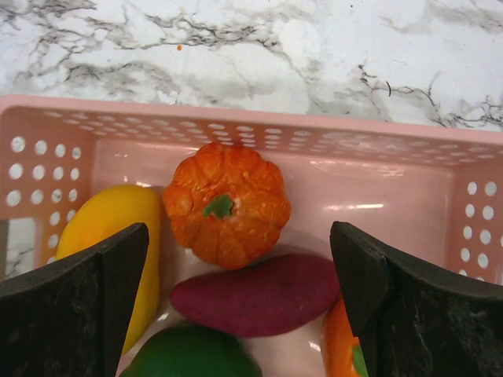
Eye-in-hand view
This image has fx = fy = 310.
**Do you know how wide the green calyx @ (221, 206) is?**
0.5in

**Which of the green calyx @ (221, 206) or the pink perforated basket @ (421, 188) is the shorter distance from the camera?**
the green calyx

